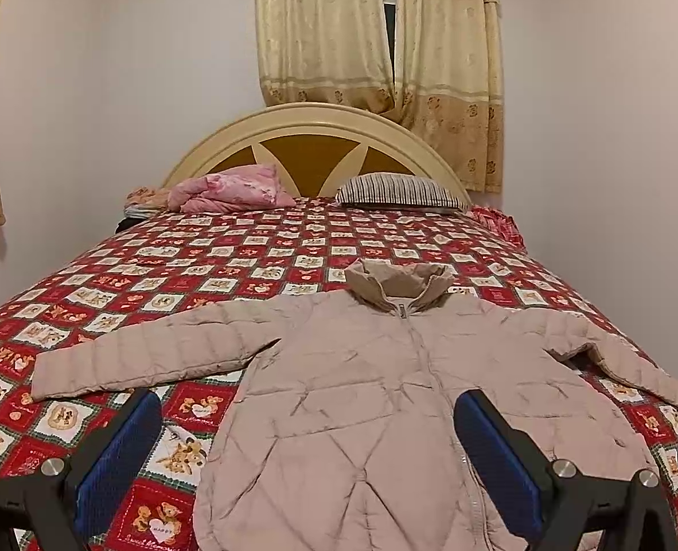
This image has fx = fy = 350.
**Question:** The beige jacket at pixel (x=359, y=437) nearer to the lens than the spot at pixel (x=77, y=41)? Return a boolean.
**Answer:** true

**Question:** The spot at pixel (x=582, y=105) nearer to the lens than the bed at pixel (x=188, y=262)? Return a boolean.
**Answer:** false

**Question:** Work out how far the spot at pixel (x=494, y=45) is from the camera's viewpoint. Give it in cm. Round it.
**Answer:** 164 cm

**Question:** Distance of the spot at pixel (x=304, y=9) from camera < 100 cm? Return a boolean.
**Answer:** false

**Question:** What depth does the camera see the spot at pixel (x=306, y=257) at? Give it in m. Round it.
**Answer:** 0.97 m

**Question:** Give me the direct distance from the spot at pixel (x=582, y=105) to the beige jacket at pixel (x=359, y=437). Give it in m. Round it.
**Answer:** 2.09 m

